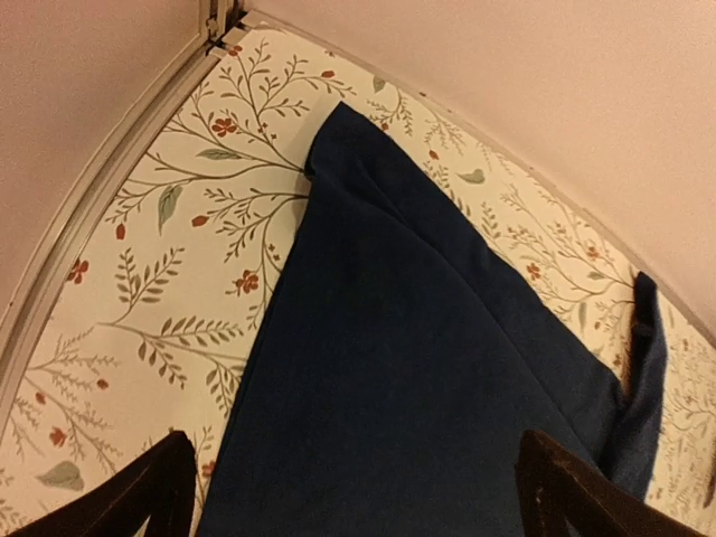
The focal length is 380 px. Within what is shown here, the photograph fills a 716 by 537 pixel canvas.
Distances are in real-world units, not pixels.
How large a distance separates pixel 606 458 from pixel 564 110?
1.029 feet

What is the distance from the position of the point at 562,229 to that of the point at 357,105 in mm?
212

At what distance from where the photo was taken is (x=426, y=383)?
0.234 metres

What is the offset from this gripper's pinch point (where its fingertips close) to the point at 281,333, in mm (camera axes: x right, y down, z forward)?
(-43, -11, 122)

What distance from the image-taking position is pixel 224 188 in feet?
0.744

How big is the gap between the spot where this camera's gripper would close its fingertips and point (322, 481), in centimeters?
13.4

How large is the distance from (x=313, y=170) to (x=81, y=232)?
0.155m

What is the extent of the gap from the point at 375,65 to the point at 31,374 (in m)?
0.340

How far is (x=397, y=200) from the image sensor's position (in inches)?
10.06

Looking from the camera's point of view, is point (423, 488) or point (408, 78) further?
point (408, 78)

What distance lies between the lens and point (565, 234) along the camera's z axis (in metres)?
0.314

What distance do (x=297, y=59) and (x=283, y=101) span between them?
4.5 cm

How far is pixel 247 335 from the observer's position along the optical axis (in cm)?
21.2

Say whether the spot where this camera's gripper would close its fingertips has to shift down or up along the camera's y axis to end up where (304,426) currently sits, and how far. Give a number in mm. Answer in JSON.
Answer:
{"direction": "down", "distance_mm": 43}

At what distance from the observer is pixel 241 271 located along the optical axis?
0.219 m

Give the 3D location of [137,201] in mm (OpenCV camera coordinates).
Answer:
(-134, -38, 207)

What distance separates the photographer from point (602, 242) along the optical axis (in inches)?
13.12

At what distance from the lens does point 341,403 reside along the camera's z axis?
0.709 feet

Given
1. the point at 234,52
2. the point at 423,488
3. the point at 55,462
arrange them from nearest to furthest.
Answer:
the point at 55,462
the point at 423,488
the point at 234,52

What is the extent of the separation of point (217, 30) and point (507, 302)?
0.326 metres

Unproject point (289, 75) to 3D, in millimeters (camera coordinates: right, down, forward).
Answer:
(-50, -142, 262)

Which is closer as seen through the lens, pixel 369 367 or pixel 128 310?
pixel 128 310

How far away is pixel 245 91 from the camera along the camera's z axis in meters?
0.247

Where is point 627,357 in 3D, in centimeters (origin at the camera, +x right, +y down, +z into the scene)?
(27.5, 9.5, 31.0)

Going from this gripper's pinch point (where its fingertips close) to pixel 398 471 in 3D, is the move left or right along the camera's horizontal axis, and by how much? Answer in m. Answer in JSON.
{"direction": "right", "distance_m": 0.027}

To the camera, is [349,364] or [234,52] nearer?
[349,364]

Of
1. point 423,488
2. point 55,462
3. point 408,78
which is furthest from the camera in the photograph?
point 408,78
